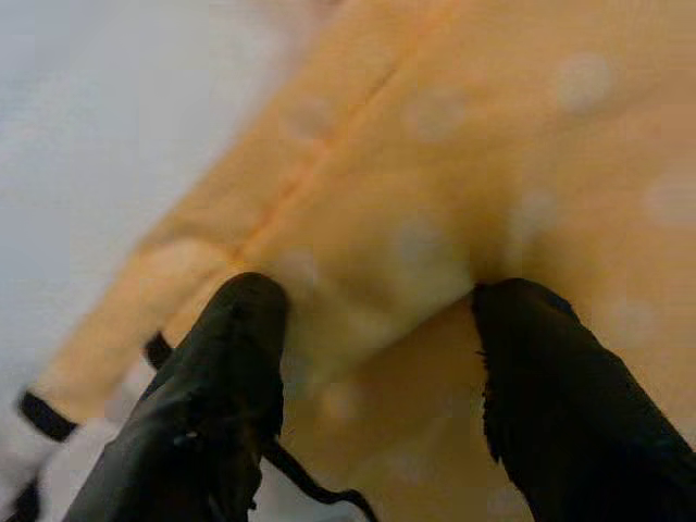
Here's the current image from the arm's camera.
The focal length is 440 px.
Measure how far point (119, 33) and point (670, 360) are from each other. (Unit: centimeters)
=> The direct distance between point (119, 33) and point (670, 360) works out to 15.6 cm.
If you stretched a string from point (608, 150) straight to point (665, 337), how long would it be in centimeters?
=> A string stretched from point (608, 150) to point (665, 337) would measure 4.0 cm.
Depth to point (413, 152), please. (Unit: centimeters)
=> Judging by eye, point (413, 152) is 8.5 cm from the camera.
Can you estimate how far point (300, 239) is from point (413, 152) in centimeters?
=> A straight line from point (413, 152) to point (300, 239) would be 3.0 cm long.
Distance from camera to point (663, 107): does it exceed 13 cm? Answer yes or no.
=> no
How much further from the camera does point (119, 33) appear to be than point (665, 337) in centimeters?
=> From the viewpoint, point (119, 33) is farther than point (665, 337) by approximately 3.2 cm.
